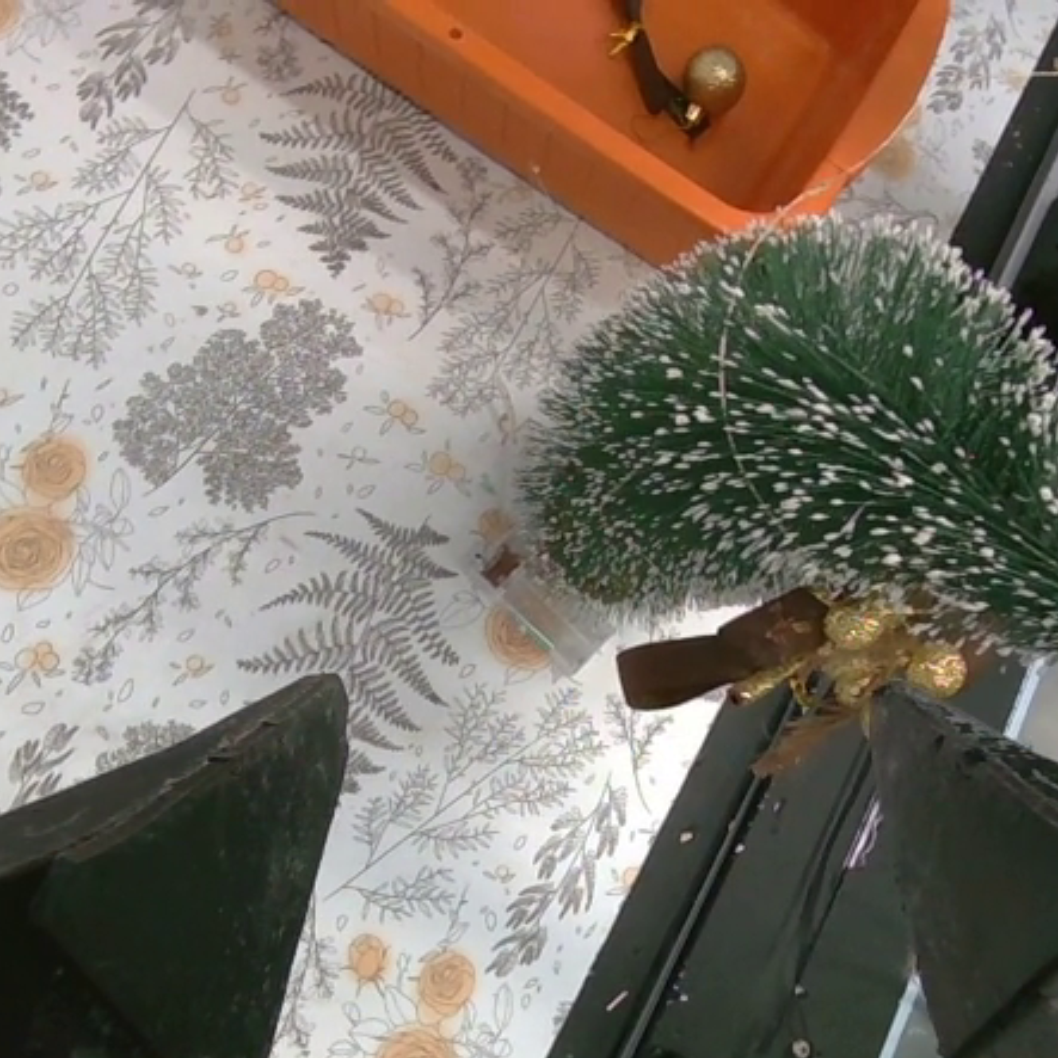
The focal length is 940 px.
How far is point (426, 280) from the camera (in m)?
0.511
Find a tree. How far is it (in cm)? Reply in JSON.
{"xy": [815, 407], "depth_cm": 16.2}
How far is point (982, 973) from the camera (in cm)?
10.4
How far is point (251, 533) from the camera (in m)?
0.459
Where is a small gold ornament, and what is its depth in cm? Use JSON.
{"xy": [715, 82], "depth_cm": 54.5}
